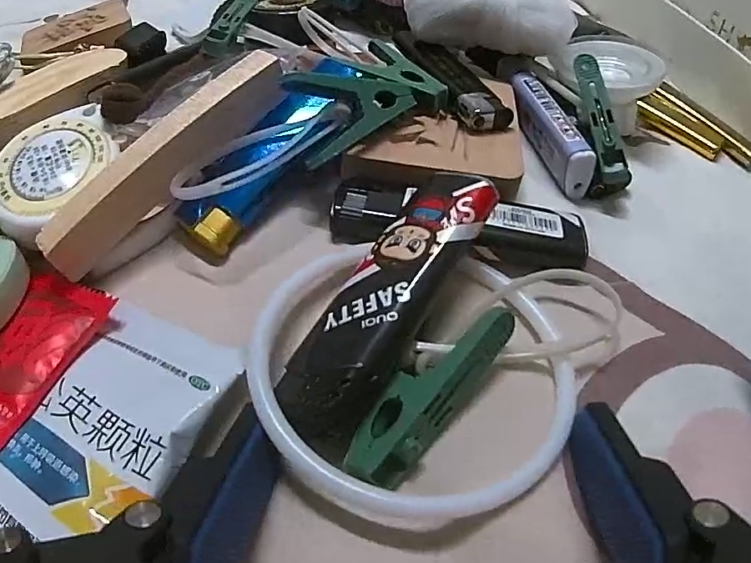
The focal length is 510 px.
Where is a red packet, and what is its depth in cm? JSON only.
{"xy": [35, 341], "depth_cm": 11.0}
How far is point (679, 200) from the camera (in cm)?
19.2
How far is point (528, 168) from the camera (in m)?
0.19
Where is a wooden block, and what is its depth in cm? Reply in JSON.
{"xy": [234, 100], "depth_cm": 14.7}
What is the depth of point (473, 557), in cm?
9.7
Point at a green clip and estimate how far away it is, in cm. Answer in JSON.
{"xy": [420, 405], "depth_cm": 11.0}
